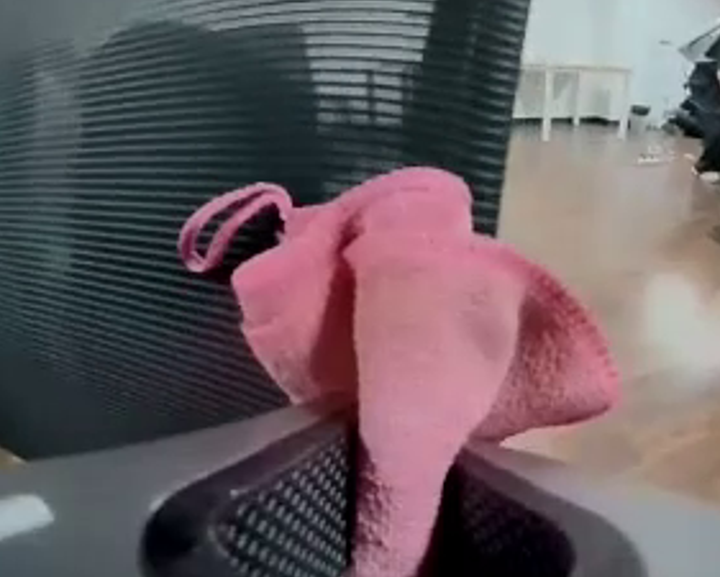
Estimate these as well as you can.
Can you tell how much farther the camera is from the point at (93, 80) than from the cloth seen at (403, 337)? A rough figure will do. Say it as you would aloud. forty-nine millimetres
Can you tell how much farther the camera is from the point at (670, 47) than from the point at (377, 385)? A rough figure will do. Say it as you would aloud. two thousand seven hundred sixty-three millimetres
Can you tell how much farther the camera is from the point at (93, 173) than from the point at (429, 14)? A rough figure will do. Say it as you would aloud. forty-four millimetres
Now find how far the cloth seen at (403, 337) is from the point at (670, 47). A rough figure will do. Say it as you would aloud. five thousand eight millimetres
Give me the depth of the point at (326, 157). A rough figure will do. Say it as you would aloud. one hundred twenty-two millimetres
How far away does the point at (370, 539) sit from the point where this was shot? A rough figure will do. Say it as you would aloud. one hundred two millimetres
